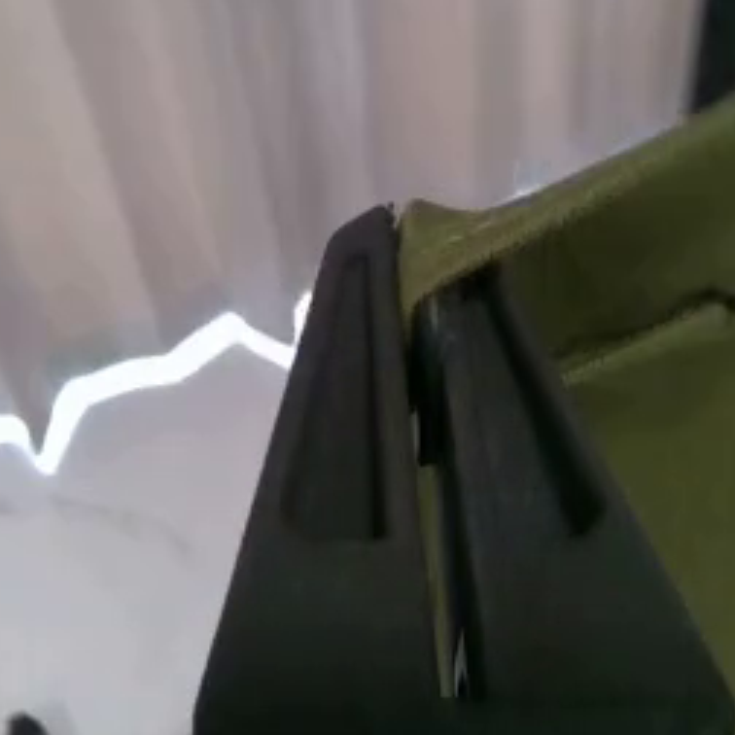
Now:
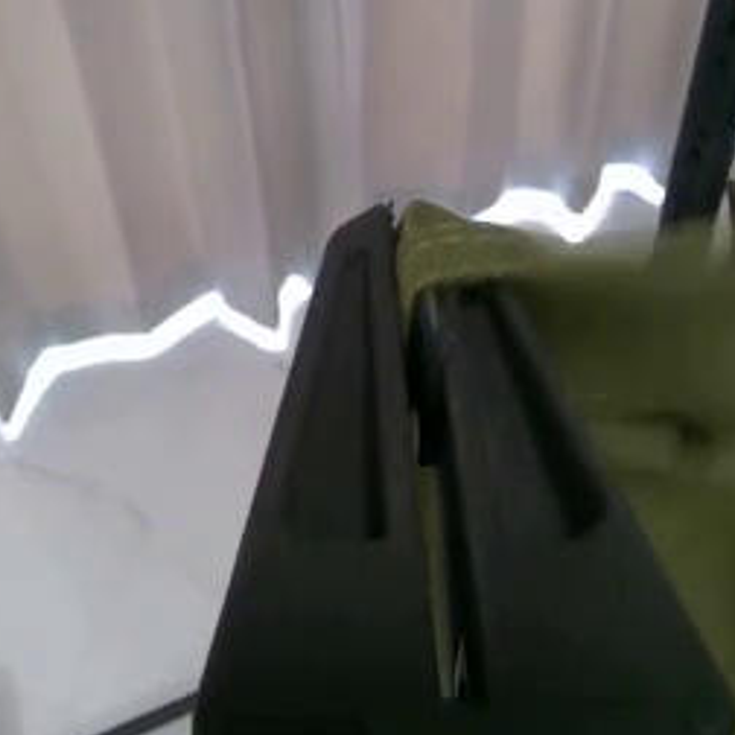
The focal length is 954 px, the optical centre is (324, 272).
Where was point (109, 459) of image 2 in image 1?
[145, 487]
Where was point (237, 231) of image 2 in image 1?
[251, 250]
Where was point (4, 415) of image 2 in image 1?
[36, 450]
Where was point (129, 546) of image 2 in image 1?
[172, 570]
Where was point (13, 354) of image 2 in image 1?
[40, 386]
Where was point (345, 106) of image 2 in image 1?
[350, 119]
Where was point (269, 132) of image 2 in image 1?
[277, 151]
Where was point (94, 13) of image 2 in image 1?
[98, 46]
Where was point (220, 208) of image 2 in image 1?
[234, 230]
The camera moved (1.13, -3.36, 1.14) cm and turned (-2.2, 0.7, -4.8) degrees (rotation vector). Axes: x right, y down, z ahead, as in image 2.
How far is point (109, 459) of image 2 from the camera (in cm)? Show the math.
Match in image 1: (145, 487)
Lens distortion: small
With the camera's turn undone = (145, 487) rotated by (2.2, -0.7, 4.8) degrees = (119, 433)
Shift in y = 433 - 459 = -26 px
Pixels from centre = 433 - 272 = 161 px
Depth = (focal length * move down - pixels from centre * move ahead) / shift = (954 * (-3.36) - 161 * 1.14) / (-26) = (-3205.44 - 183.54) / (-26) = -3388.98 / (-26) = 130.3 cm
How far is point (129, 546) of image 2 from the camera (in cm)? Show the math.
Match in image 1: (172, 570)
Lens distortion: small
With the camera's turn undone = (172, 570) rotated by (2.2, -0.7, 4.8) degrees = (139, 517)
Shift in y = 517 - 546 = -29 px
Pixels from centre = 517 - 272 = 245 px
Depth = (focal length * move down - pixels from centre * move ahead) / shift = (954 * (-3.36) - 245 * 1.14) / (-29) = (-3205.44 - 279.3) / (-29) = -3484.74 / (-29) = 120.2 cm
